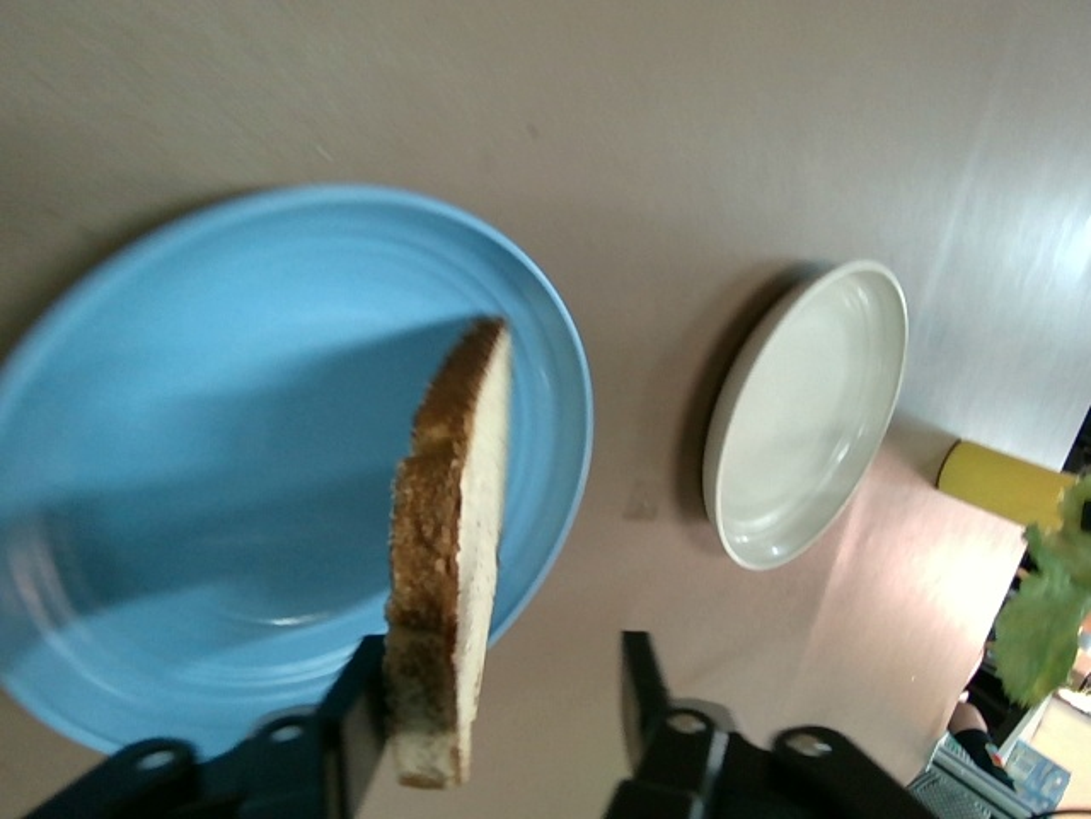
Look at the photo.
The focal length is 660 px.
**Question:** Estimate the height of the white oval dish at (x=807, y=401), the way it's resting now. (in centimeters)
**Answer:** roughly 2.5 cm

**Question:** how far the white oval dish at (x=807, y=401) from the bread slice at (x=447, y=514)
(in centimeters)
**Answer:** roughly 34.5 cm

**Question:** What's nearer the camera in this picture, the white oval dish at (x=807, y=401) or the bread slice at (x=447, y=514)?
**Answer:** the bread slice

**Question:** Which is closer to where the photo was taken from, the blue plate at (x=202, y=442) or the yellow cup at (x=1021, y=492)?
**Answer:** the blue plate

